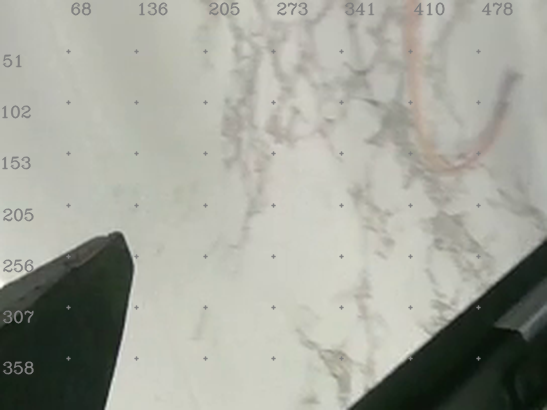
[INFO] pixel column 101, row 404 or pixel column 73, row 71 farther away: pixel column 73, row 71
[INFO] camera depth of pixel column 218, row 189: 326 mm
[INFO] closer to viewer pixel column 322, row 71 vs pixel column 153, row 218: pixel column 153, row 218
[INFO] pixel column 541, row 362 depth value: 464 mm
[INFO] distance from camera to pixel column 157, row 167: 308 mm
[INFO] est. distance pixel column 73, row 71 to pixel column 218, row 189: 75 mm
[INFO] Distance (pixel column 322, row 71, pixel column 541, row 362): 234 mm
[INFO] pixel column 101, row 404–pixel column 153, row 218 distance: 172 mm
